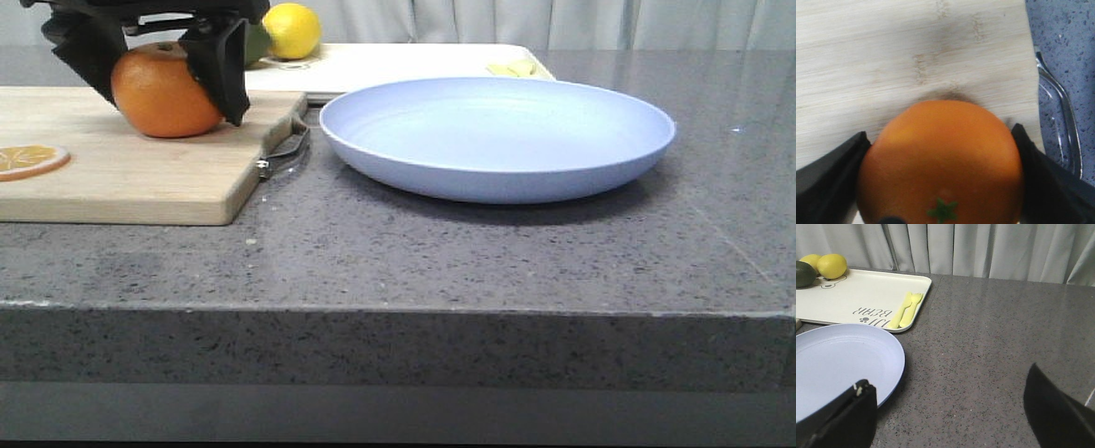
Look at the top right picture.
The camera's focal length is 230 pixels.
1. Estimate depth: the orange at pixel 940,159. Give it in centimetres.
8.4
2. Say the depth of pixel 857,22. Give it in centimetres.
14.0
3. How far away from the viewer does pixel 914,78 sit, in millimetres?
139
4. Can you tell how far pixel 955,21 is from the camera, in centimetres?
14.1
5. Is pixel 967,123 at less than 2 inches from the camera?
Nope.
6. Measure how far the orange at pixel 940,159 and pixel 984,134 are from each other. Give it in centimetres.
2.1
